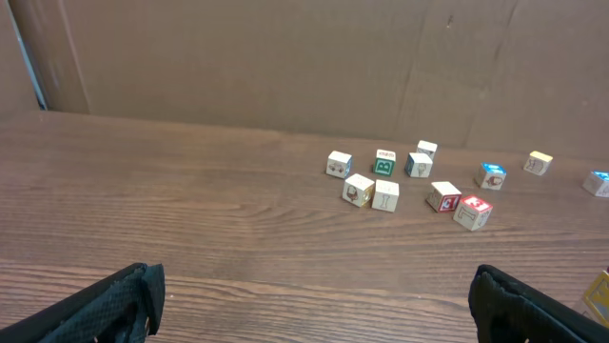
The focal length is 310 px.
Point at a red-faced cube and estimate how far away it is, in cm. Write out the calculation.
Position in the image: (472, 212)
Edges: (465, 226), (479, 198)
Size in pixels = √((479 − 465)² + (226 − 198)²) = 31 px
Actual size ≈ 4.1 cm
Depth = focal length × actual size ÷ size in pixels = 310 × 4.1 ÷ 31 = 41.0 cm
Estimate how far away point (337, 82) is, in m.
0.567
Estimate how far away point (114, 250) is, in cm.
31.3
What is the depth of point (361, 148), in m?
0.583
